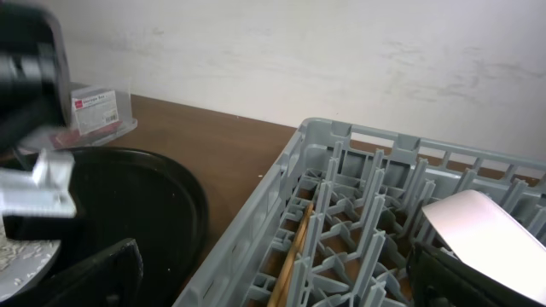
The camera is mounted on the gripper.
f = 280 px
Lining my fingers up with the chopsticks seen at 294,248 takes a sideways move of 0.025 m right.
The chopsticks seen at 294,248 is at a depth of 0.294 m.
